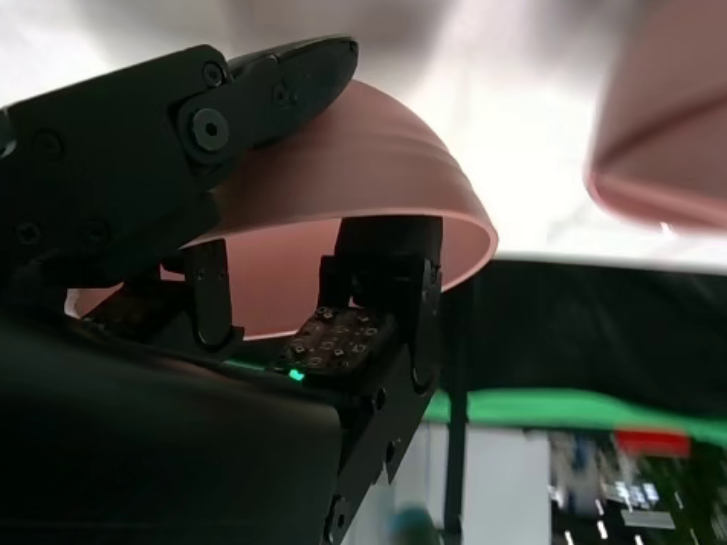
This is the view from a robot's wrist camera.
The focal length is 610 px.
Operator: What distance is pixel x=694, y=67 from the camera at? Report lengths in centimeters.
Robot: 16.2 centimeters.
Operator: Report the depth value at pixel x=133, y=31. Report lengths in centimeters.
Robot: 20.8 centimeters.
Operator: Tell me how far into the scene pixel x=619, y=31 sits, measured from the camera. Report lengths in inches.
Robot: 7.8 inches.
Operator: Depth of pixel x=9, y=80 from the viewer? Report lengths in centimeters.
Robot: 24.5 centimeters.
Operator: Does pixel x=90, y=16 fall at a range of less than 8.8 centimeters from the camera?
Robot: Nope.
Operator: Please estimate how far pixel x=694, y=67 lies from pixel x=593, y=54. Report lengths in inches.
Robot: 2.1 inches.
